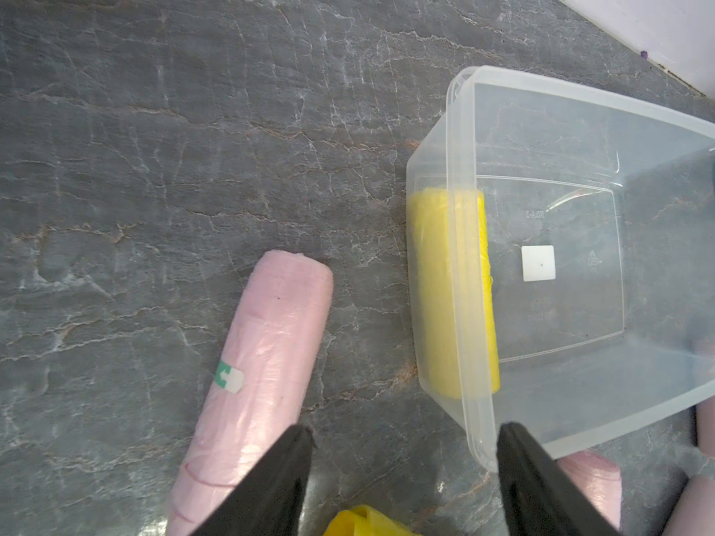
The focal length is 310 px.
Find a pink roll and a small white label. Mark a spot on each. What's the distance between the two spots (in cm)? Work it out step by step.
Pink roll: at (258, 389), depth ≈ 14.8 cm
Small white label: at (539, 257), depth ≈ 28.8 cm
Gap across the image ≈ 21.1 cm
Depth gap = 28.8 - 14.8 = 14.0 cm
Distance = √(gap across the image² + depth gap²) = √(21.1² + 14.0²) = 25.3 cm
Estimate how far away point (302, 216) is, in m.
0.21
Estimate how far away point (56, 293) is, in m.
0.16
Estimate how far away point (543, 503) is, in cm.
6.7
